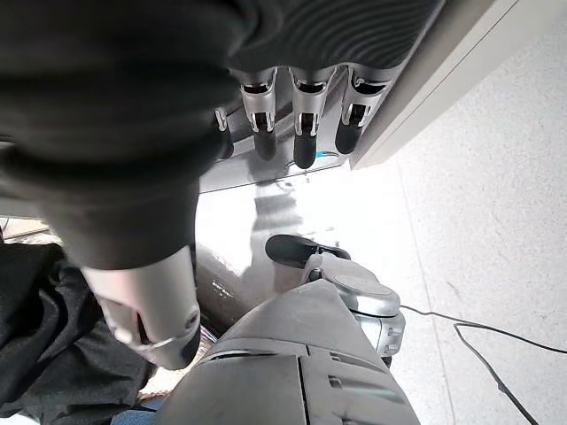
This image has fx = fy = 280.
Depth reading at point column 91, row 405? It's about 431 mm away.
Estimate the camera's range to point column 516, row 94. Around 651 mm.
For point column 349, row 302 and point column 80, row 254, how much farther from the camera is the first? That's about 222 mm.
